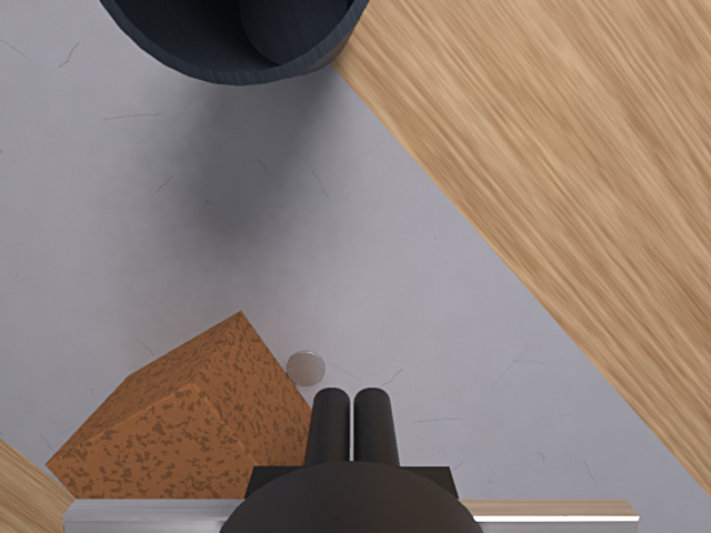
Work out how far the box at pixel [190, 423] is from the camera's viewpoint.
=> approximately 0.18 m
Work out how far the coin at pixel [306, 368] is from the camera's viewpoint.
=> approximately 0.25 m
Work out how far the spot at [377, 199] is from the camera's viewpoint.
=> approximately 0.23 m
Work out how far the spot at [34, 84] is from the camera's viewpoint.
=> approximately 0.22 m
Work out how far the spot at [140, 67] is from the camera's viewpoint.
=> approximately 0.21 m
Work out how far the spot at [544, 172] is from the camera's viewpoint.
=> approximately 0.22 m
